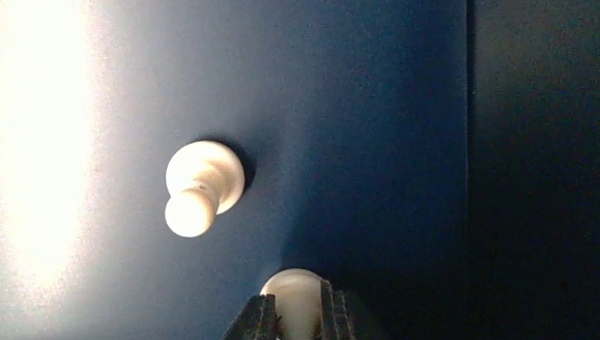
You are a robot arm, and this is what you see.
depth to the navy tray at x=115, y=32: 8.5 cm
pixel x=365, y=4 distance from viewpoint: 8.6 cm
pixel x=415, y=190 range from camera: 9.9 cm
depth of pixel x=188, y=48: 8.7 cm
